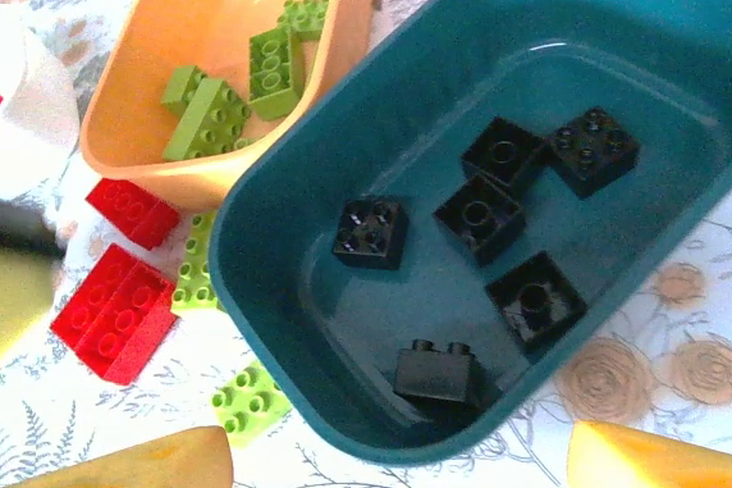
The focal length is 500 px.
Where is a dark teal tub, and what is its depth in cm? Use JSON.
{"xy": [678, 42], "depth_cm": 23.5}
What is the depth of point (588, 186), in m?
0.24
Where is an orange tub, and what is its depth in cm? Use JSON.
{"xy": [204, 3], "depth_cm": 39.5}
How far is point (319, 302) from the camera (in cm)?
26.9
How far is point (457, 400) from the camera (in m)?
0.20
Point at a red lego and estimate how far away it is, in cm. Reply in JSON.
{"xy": [115, 320], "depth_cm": 28.7}
